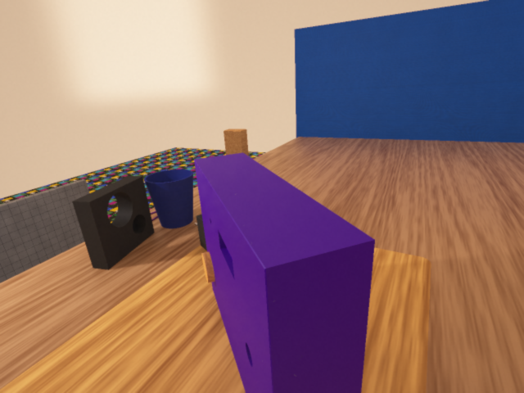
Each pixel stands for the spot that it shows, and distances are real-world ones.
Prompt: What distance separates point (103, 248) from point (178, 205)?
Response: 143 millimetres

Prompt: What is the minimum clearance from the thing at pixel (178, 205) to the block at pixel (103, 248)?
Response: 9 millimetres

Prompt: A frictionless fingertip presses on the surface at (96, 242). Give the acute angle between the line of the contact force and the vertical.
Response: 90 deg

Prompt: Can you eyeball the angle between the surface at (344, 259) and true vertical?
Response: 0 deg

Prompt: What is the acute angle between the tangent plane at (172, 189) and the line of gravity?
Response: 8 deg

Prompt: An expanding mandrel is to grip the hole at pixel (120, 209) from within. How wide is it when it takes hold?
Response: 53 millimetres

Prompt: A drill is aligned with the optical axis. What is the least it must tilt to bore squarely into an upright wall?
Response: 21 deg

